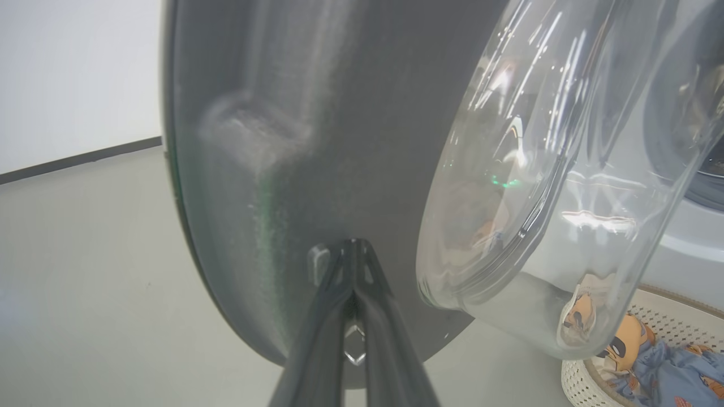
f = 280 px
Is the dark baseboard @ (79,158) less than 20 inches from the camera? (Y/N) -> N
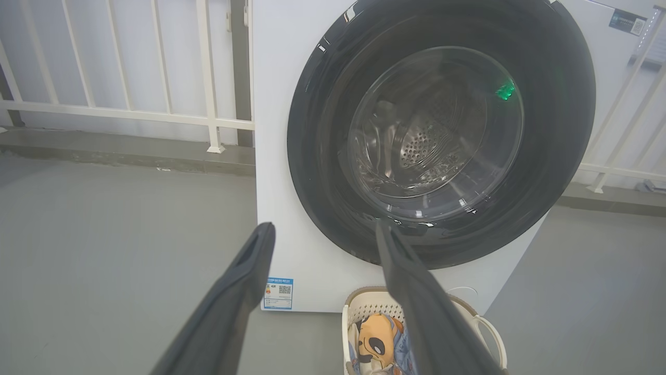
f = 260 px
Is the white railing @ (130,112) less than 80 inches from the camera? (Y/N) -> Y
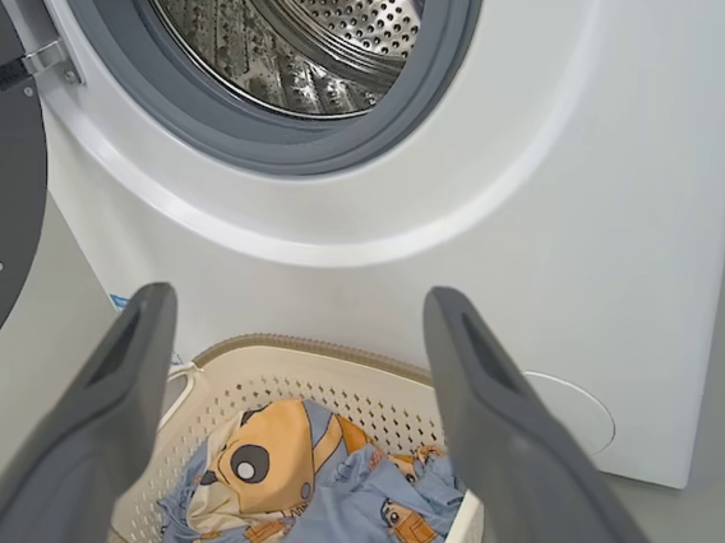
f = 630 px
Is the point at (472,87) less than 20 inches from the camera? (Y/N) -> Y
